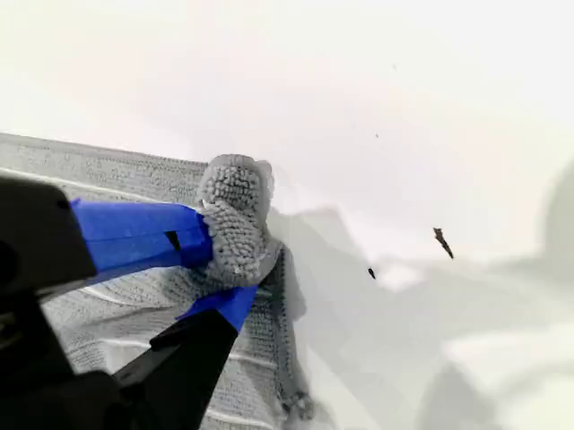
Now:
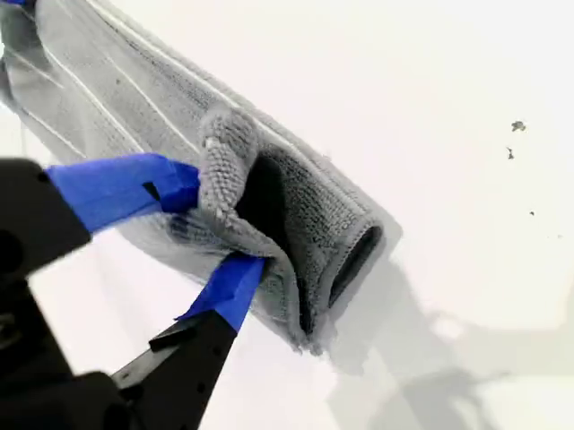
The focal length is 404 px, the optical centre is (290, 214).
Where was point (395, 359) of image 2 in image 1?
out of view
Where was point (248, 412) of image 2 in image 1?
out of view
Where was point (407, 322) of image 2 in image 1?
out of view
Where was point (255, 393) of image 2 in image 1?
out of view
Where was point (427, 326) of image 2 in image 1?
out of view
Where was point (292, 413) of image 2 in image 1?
out of view
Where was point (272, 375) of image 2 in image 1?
out of view
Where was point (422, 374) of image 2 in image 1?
out of view
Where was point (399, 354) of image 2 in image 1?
out of view
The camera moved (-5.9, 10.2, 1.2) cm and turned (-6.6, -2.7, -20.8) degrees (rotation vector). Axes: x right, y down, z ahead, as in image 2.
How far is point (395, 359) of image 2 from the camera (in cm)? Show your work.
Same point in image 1: out of view, so can't triangulate
Depth by eye ≈ 16.5 cm
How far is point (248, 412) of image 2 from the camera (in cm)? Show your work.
Same point in image 1: out of view, so can't triangulate
Depth by eye ≈ 21.5 cm
